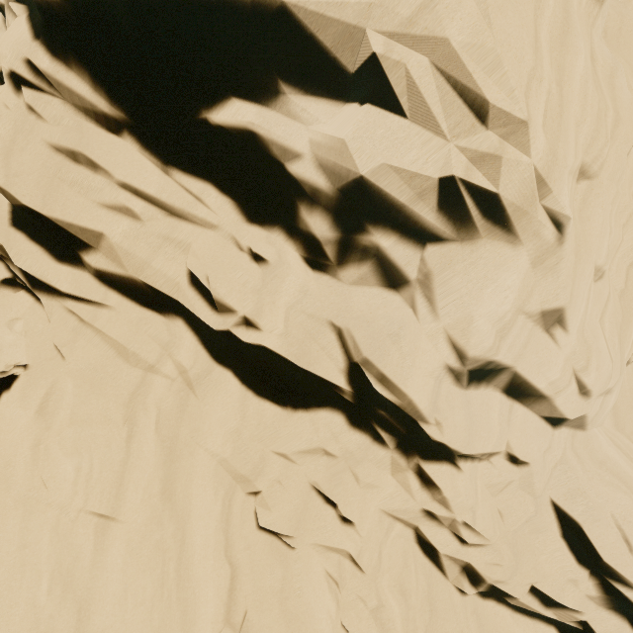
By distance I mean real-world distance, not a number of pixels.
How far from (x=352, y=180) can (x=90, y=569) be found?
33.1 ft

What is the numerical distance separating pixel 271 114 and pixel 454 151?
3.13 meters

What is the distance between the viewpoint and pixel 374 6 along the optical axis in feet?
15.4

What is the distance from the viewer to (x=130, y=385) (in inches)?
328

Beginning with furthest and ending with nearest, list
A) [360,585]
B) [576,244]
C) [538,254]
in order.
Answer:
[360,585]
[576,244]
[538,254]

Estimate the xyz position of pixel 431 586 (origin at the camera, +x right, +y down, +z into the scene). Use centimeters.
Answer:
(316, 738, 867)

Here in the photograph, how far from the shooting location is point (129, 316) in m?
8.04

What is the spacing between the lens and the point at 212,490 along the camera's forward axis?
858 centimetres

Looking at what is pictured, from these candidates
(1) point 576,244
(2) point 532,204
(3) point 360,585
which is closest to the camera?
(2) point 532,204

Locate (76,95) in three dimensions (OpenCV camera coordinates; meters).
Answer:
(-4.80, -4.43, 6.34)

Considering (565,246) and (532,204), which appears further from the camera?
(565,246)

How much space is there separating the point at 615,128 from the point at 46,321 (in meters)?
14.2

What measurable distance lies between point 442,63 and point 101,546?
11774 mm

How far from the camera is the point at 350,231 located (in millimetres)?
6004

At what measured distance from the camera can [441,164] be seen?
16.5ft

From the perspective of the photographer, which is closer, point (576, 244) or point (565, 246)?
point (565, 246)

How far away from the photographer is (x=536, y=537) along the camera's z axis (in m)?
8.09

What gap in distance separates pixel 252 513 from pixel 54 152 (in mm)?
9998

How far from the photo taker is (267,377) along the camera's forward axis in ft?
27.3

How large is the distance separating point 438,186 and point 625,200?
20.8 feet

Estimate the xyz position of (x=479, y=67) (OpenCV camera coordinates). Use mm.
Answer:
(2313, -3537, 4500)

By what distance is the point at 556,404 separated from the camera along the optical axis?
743 cm
